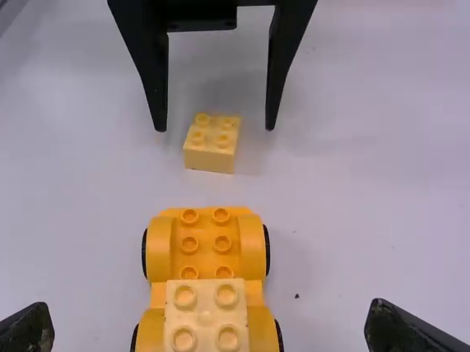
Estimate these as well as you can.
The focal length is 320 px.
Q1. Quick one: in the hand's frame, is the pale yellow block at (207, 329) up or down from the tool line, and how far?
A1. down: 0.8 inches

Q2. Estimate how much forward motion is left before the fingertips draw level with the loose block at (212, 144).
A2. 4.9 inches

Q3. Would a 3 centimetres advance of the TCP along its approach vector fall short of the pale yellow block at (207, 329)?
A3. no

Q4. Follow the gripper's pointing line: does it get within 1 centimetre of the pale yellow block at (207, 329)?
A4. no

